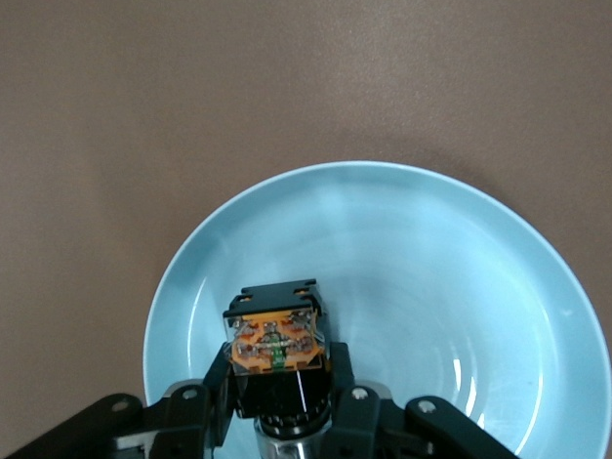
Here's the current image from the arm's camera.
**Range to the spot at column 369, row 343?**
Roughly 16.6 cm.

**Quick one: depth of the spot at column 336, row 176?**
Roughly 15.3 cm.

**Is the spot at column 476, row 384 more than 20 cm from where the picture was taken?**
Nope.

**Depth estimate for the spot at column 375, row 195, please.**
Roughly 15.6 cm.

